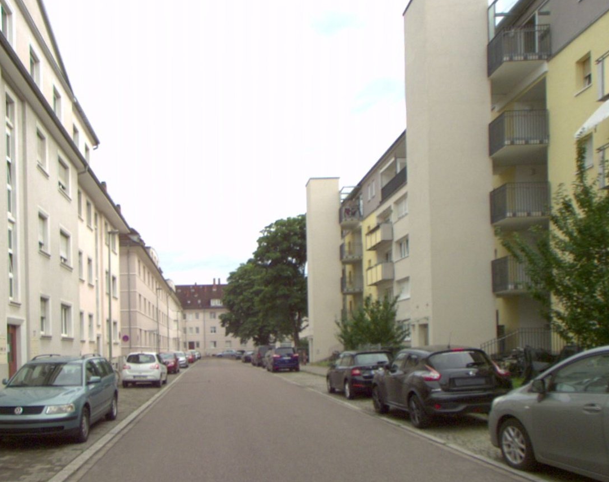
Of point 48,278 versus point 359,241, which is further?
point 359,241

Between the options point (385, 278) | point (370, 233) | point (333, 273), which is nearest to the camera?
point (385, 278)

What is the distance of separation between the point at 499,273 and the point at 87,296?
18840mm

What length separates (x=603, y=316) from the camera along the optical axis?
46.0ft

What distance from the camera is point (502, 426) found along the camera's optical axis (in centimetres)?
700

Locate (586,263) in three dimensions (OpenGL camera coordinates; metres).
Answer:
(6.98, -0.74, -14.82)

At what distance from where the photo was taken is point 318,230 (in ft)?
154

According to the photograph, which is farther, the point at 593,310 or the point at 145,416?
the point at 593,310

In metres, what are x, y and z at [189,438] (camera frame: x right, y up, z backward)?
(-2.11, -3.57, -8.79)

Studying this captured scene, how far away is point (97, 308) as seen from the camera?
27124 millimetres

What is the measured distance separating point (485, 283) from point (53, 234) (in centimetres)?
1728

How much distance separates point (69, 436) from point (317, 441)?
4.23m

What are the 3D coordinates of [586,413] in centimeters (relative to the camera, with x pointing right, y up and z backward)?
(277, -176, -552)

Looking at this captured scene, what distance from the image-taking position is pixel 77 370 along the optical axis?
28.9ft

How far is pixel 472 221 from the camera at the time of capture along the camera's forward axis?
74.9ft

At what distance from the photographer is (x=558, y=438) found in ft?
19.2

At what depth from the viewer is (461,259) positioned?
73.6 feet

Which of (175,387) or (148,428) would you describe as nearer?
(148,428)

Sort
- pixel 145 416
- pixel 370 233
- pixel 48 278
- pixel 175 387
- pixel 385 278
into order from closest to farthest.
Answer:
pixel 145 416 → pixel 48 278 → pixel 175 387 → pixel 385 278 → pixel 370 233

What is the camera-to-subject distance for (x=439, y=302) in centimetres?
2195

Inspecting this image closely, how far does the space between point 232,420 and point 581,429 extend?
23.6 feet

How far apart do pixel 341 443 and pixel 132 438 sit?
12.8 feet

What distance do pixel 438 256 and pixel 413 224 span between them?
2.44 m
